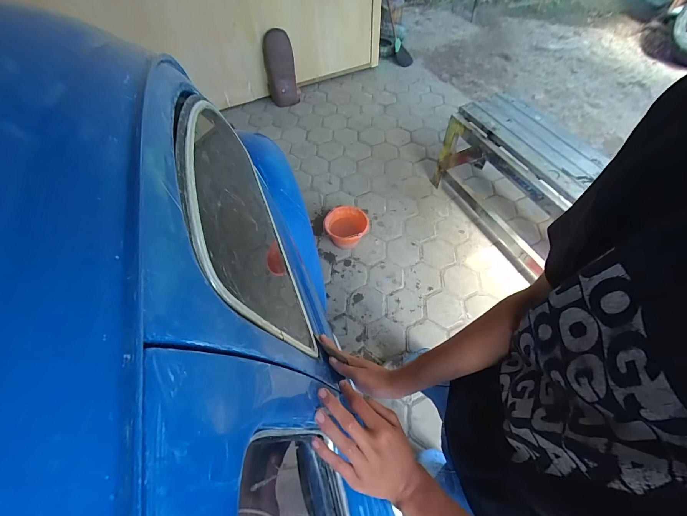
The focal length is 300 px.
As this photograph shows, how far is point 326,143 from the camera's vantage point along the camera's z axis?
223.7 centimetres

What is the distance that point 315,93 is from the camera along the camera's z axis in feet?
8.143

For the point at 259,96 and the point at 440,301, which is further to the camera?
the point at 259,96

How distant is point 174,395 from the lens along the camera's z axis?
0.559ft

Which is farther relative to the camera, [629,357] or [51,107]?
[51,107]

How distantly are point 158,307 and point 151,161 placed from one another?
0.152 meters

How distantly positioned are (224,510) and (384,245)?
5.460 ft

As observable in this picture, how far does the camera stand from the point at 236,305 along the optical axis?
11.71 inches

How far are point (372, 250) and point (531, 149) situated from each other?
909 millimetres

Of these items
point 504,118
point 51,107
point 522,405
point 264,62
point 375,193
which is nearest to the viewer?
point 51,107

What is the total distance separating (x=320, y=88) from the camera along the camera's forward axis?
251.1cm

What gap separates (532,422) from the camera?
12.22 inches

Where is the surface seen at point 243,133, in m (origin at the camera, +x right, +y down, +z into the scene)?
(-0.349, -0.434, 1.060)

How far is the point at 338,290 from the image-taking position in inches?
64.35

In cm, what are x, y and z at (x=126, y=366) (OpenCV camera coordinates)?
(-11.2, 5.6, 15.8)

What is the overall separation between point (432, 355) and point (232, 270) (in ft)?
1.075

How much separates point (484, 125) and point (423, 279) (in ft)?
2.711

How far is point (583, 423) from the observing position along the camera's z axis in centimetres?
26.5

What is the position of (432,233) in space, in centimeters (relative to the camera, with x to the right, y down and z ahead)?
(53.3, -14.8, 181.8)

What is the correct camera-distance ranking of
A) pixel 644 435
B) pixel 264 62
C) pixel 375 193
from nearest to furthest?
1. pixel 644 435
2. pixel 375 193
3. pixel 264 62

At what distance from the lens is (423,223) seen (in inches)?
73.68

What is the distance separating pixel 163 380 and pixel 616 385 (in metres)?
0.308

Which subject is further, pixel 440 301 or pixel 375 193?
pixel 375 193
